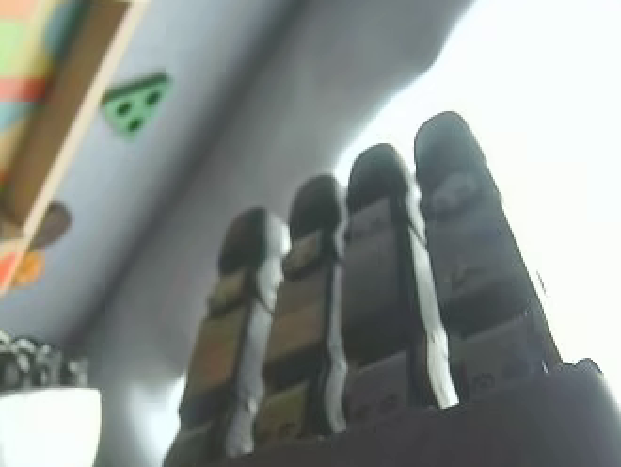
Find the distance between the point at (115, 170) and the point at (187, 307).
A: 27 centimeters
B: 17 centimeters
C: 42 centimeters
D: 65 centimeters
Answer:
B
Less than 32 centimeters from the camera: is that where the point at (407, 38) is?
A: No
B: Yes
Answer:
A
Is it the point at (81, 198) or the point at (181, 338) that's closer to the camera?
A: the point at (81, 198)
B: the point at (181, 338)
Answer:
A
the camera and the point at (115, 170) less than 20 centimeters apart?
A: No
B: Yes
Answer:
A
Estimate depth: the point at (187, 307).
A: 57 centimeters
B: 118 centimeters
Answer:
A
